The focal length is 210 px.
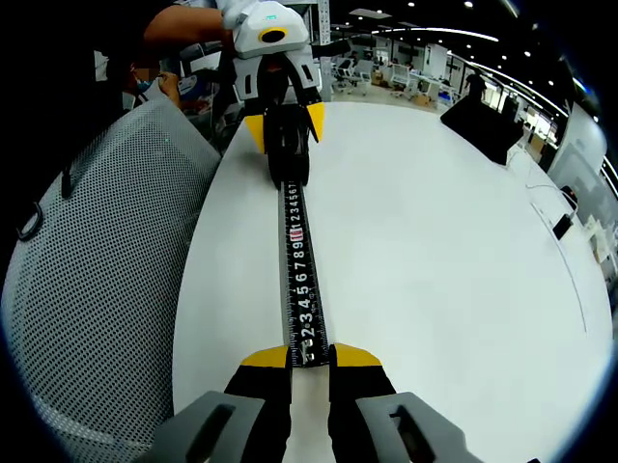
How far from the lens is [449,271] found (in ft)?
0.496

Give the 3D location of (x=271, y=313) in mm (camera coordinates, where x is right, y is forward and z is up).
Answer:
(-28, 138, -49)

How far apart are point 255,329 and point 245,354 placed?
0.020 metres

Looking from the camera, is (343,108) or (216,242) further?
(343,108)

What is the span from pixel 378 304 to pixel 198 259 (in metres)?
0.157

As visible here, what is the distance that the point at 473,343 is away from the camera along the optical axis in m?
0.110

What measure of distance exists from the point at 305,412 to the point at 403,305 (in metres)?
0.102

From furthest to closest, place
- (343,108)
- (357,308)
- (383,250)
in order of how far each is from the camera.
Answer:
(343,108) > (383,250) > (357,308)

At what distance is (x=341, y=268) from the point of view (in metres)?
0.158

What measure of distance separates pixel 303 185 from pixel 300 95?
111 mm

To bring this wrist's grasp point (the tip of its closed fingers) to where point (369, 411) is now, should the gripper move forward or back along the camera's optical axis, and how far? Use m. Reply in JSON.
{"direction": "back", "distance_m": 0.080}

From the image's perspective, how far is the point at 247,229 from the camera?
0.187 m

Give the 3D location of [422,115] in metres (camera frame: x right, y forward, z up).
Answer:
(0.323, 0.441, 0.375)

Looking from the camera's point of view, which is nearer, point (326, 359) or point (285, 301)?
point (326, 359)

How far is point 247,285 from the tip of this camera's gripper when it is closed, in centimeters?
6.6

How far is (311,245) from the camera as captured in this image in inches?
6.51

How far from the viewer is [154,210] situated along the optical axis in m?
0.175

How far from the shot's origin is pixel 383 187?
0.219 meters

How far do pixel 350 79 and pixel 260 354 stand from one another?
335.8 cm

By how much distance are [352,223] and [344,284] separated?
0.205ft

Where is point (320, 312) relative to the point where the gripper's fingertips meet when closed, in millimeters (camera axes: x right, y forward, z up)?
(2, 4, 17)

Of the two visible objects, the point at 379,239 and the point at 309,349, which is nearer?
the point at 309,349

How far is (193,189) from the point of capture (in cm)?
23.8

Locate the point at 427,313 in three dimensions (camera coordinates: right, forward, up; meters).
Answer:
(0.088, 0.131, -0.053)

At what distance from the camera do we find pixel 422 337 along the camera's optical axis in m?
0.121

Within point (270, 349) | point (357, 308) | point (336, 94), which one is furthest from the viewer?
point (336, 94)

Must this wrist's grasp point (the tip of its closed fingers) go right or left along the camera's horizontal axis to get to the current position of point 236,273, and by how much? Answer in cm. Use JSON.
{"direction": "left", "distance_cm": 6.5}
